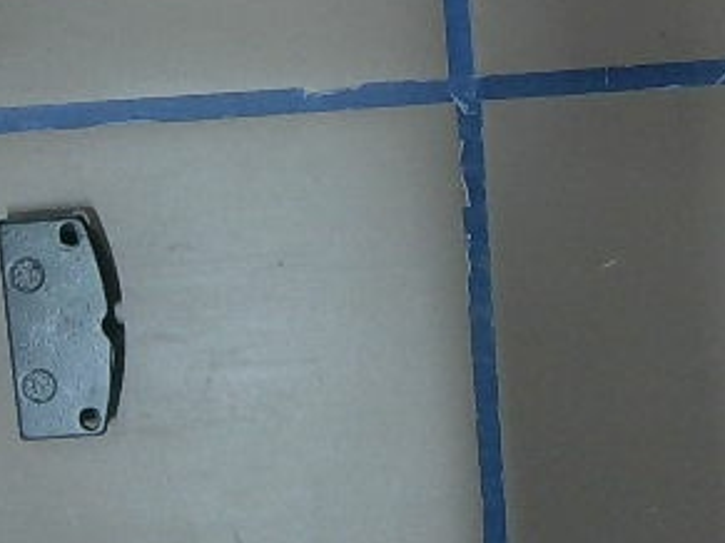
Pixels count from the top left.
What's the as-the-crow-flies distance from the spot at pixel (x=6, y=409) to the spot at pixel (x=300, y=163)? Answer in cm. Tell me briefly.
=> Close to 15.8 cm.
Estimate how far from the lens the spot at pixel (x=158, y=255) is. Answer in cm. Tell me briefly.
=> Estimated at 46.9 cm.
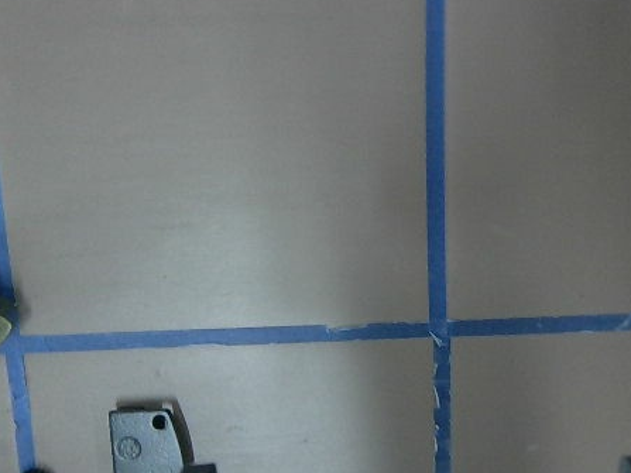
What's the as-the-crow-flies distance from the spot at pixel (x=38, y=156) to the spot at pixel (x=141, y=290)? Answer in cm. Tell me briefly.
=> Close to 9.0 cm.
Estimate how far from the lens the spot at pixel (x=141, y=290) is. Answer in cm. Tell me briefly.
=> Estimated at 37.0 cm.
